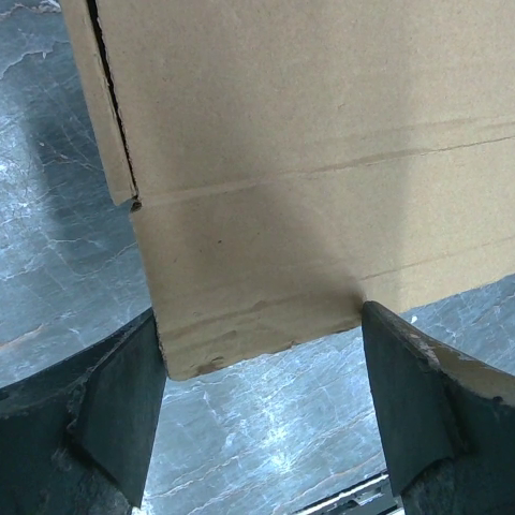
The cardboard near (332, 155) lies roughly 61 mm from the fingertips.
